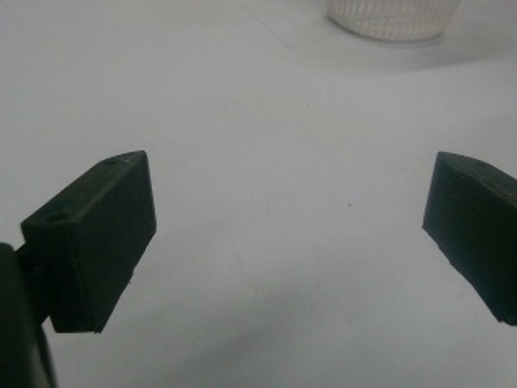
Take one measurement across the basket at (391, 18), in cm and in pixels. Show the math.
Actual span ≈ 11.4 cm
Edge pixels: (332, 21), (451, 21)
Apparent span = 451 - 332 = 119 px
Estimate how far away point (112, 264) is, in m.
0.079
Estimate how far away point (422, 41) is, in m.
0.333
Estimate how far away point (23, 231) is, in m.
0.066
